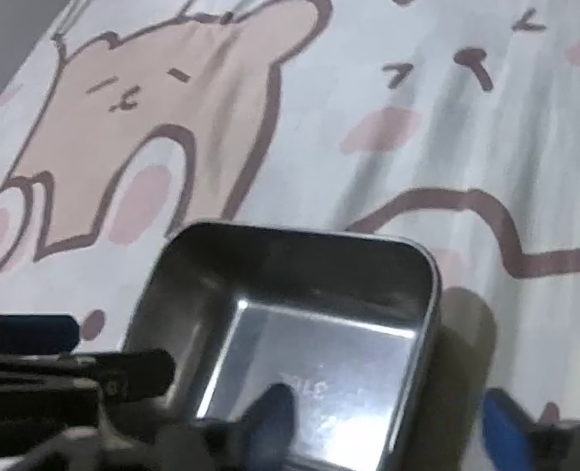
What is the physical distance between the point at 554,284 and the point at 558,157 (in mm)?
69

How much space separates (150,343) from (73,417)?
9.9cm

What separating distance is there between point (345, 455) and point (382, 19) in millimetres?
280

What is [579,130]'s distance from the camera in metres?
0.255

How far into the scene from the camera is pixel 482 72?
302mm

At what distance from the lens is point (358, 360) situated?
0.803 feet

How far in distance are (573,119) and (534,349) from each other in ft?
0.408

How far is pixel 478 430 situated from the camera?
8.09 inches

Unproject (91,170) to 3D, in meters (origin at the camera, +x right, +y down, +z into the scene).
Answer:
(-0.156, -0.051, 0.428)

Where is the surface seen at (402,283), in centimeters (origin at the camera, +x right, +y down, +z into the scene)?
(4.5, 1.9, 22.6)

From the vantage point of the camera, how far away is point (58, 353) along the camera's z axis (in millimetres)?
222

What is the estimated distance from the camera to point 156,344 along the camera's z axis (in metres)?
0.258

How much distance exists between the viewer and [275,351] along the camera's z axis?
10.44 inches

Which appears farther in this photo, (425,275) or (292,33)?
(292,33)

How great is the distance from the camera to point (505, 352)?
8.54 inches

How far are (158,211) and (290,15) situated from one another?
7.16 inches

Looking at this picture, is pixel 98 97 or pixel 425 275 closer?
pixel 425 275

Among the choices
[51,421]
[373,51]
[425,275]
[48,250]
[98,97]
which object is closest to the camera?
[51,421]

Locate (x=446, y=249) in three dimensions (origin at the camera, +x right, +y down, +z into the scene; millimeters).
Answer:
(71, 6, 253)

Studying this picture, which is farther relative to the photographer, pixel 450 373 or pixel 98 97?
pixel 98 97

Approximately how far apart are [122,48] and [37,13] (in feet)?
1.980

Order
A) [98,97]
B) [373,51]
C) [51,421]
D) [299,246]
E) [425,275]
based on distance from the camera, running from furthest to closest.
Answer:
[98,97] > [373,51] > [299,246] > [425,275] > [51,421]

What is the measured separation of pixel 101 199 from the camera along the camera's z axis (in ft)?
1.313
